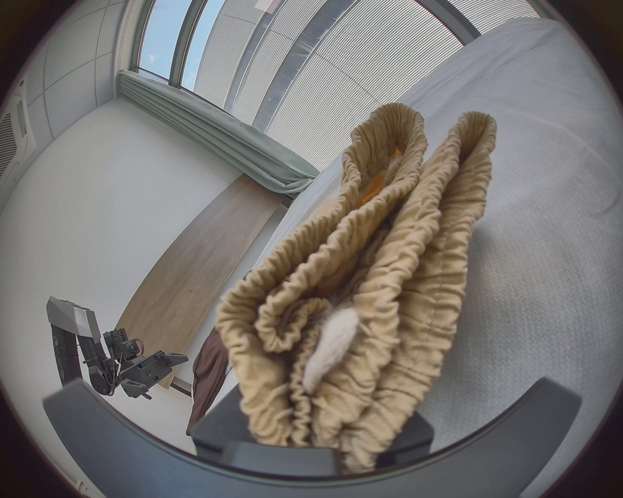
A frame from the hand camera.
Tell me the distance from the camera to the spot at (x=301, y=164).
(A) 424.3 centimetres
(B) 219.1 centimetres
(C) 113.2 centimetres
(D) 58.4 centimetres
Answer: C
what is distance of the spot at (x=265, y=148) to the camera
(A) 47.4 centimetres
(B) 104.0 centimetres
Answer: B
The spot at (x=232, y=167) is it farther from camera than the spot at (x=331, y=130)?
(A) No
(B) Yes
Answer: B
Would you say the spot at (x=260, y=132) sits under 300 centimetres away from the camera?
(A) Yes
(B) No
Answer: A
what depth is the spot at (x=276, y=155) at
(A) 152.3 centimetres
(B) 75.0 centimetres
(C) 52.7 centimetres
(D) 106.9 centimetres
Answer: D
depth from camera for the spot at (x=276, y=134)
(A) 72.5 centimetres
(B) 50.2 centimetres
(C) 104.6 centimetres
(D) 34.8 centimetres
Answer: C
